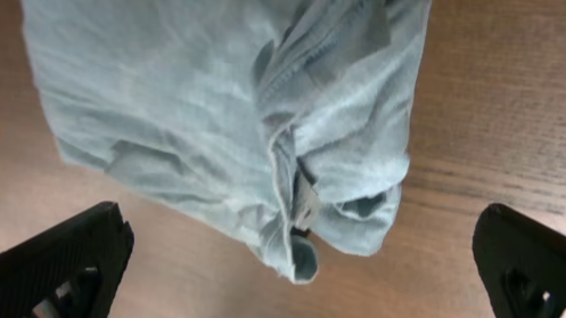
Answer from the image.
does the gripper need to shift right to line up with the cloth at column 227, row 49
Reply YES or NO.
NO.

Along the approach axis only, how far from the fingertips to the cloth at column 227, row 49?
~8.1cm.

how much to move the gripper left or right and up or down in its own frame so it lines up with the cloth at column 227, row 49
3.1cm to the left, 3.4cm up.

